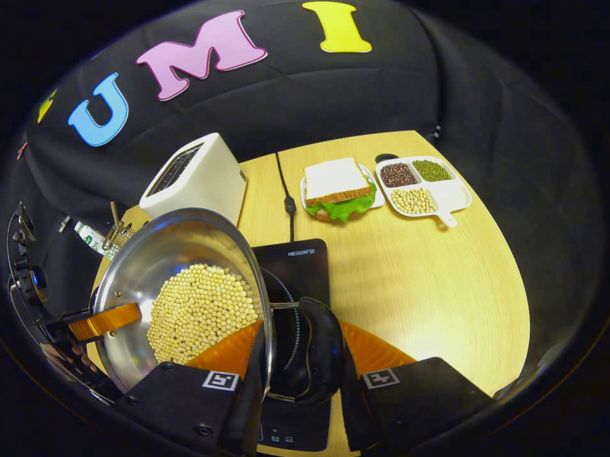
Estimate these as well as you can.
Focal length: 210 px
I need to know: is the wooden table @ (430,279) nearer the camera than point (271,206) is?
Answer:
Yes
